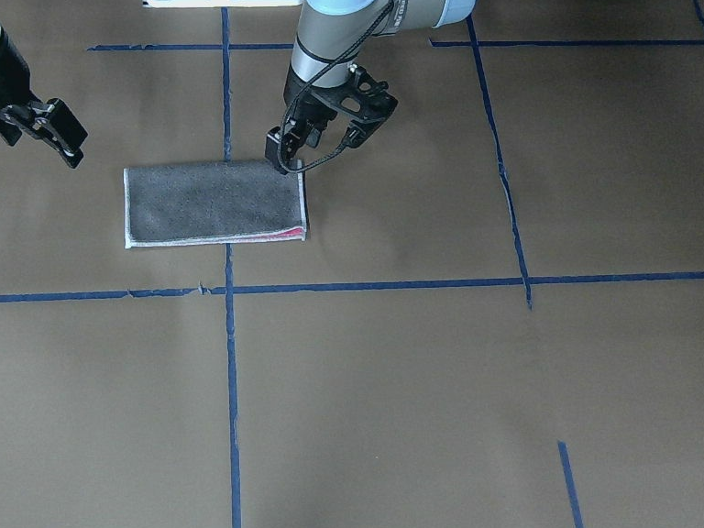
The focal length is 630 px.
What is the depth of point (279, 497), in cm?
73.2
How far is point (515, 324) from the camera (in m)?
0.838
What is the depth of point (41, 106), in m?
0.636
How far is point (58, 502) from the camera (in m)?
0.725
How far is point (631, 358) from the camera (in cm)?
81.7
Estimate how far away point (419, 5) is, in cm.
67.3
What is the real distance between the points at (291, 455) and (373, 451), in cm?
9.9
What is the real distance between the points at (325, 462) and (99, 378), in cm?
29.4
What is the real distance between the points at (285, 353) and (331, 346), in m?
0.059
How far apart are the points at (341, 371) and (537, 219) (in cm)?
35.8
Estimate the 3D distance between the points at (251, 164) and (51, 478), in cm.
46.6
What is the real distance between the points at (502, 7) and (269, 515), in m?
0.861
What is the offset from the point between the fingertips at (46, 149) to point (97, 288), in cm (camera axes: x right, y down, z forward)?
3.5, 17.2, 9.1
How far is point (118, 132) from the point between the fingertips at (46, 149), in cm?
20.0
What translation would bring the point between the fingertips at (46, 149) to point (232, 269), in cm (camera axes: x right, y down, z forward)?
21.0, 14.8, 10.7
